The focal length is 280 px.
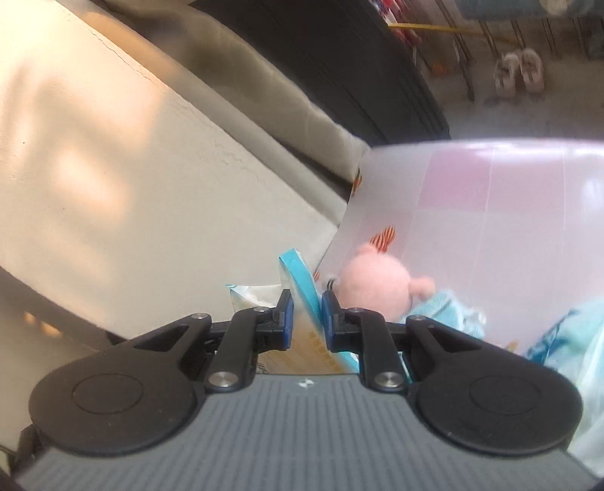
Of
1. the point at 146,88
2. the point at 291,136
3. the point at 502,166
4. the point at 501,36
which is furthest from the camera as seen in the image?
the point at 501,36

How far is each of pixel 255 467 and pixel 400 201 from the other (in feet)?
1.254

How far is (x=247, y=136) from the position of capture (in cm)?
33.8

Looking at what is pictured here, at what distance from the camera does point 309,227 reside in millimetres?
418

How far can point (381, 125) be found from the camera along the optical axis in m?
0.566

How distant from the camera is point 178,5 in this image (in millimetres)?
243

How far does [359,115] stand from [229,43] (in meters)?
0.310

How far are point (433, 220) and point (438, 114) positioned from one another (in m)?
0.551

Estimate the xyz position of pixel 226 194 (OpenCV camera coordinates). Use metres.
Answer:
(-0.099, -0.044, 0.332)

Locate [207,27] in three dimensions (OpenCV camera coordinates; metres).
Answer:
(-0.126, -0.255, 0.268)

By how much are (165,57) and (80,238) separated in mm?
232

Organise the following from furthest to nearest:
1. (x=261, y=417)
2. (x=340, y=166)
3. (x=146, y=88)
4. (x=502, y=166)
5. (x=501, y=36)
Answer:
(x=501, y=36), (x=340, y=166), (x=502, y=166), (x=146, y=88), (x=261, y=417)

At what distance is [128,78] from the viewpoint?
0.759 ft

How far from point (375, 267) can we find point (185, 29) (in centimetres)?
36.9

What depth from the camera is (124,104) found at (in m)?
0.236

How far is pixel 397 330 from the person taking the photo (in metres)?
0.086

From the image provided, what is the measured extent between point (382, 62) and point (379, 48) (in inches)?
1.36

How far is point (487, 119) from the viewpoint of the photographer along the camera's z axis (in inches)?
31.94

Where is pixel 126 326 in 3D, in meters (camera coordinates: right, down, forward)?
(-0.216, 0.114, 0.272)

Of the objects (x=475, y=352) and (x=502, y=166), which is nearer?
(x=475, y=352)

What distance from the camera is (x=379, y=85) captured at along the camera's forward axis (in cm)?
54.5

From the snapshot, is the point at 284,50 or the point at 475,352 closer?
the point at 475,352

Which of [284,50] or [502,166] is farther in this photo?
[284,50]
